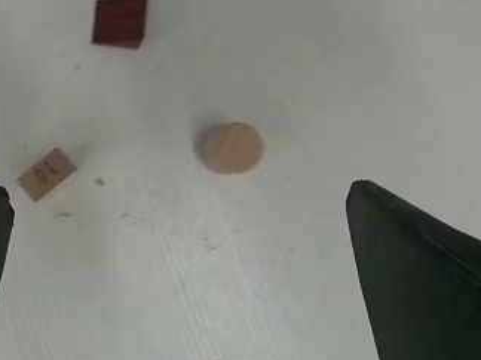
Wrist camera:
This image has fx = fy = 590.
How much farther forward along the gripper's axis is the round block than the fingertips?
12.4cm.
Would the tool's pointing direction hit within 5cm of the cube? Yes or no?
No.
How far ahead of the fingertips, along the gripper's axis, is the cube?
18.9cm.
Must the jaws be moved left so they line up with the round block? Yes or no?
No.
